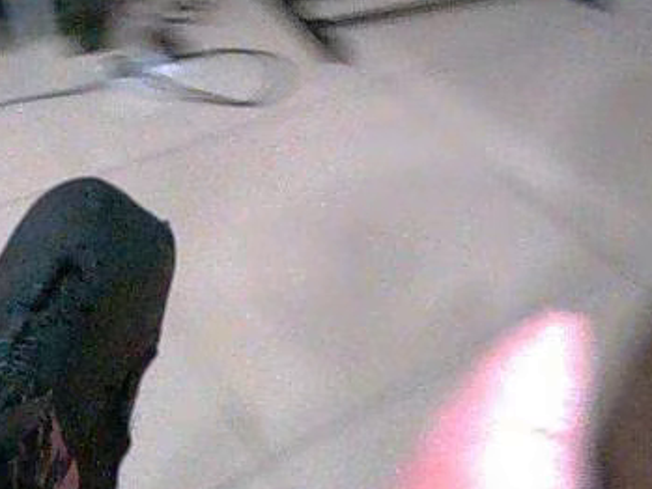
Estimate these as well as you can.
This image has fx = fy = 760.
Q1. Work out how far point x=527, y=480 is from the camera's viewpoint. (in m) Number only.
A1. 0.452

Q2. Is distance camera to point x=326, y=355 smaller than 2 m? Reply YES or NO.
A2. YES.

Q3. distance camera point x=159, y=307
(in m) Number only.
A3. 0.098

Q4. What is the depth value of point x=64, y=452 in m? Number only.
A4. 0.070

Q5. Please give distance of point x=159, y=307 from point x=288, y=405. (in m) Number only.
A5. 0.810

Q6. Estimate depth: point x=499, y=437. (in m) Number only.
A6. 0.480

